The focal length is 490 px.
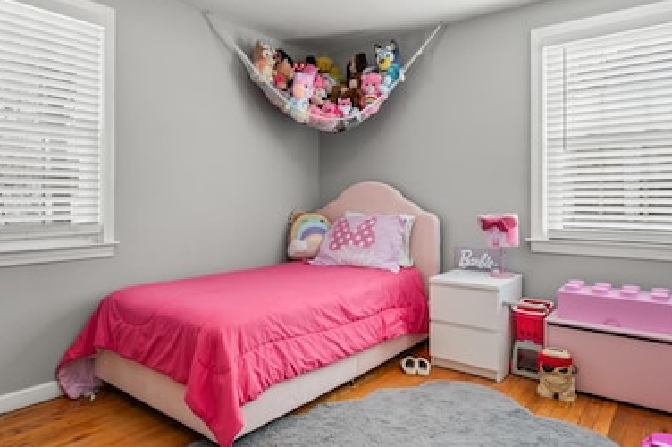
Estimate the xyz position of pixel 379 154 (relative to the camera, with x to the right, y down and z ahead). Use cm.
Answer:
(33, -56, 402)

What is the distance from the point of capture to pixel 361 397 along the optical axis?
274 cm

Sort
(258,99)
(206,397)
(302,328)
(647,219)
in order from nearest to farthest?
(206,397), (302,328), (647,219), (258,99)

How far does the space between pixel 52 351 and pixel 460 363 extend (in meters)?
2.36

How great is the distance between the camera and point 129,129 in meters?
2.81

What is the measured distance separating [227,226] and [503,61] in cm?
221

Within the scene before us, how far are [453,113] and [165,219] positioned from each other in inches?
85.4

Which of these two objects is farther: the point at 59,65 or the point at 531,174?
the point at 531,174

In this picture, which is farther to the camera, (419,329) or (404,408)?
(419,329)

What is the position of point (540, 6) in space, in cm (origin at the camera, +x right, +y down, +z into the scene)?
(130, -141, 331)

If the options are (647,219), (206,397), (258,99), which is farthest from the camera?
(258,99)

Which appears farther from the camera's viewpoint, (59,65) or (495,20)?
(495,20)

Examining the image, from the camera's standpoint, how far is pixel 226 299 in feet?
8.00

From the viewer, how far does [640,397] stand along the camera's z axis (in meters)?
2.76

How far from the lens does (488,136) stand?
3.54 metres

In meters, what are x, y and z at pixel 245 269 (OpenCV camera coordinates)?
(-0.69, 0.34, 3.64)

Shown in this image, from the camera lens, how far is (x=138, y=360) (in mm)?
2304

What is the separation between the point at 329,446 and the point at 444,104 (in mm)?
2515

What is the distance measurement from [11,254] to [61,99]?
0.86m

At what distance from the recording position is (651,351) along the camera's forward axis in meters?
2.71

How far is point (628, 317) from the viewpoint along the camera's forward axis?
2.80m

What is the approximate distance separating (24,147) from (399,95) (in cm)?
268

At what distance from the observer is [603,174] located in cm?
319
